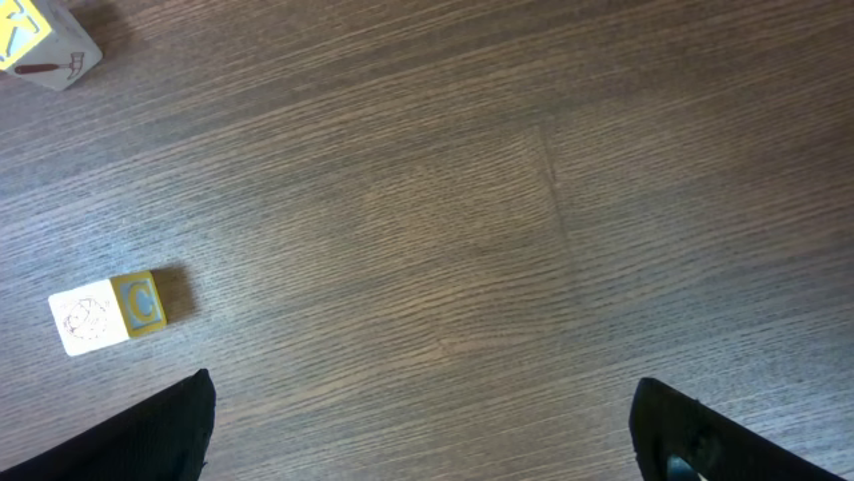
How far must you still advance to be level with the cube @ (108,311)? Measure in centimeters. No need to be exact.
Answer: 9 centimeters forward.
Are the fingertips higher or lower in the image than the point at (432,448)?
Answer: Higher.
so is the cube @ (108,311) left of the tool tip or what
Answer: Yes.
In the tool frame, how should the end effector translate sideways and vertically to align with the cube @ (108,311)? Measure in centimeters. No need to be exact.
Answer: 14 centimeters left, then 4 centimeters down.
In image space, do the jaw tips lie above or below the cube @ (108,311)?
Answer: Below.
